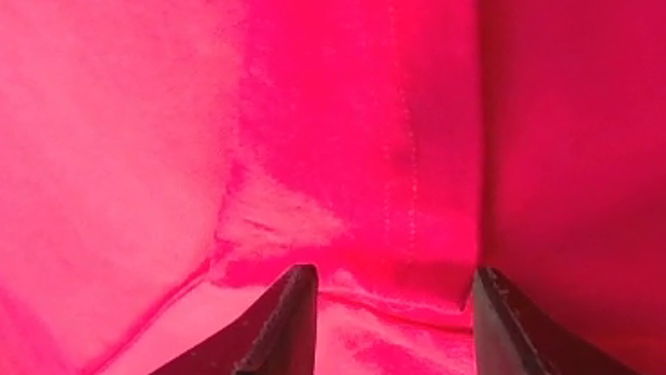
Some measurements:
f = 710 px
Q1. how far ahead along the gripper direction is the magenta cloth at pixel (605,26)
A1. 1.4 cm

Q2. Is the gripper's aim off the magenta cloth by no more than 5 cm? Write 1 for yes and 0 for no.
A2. 0

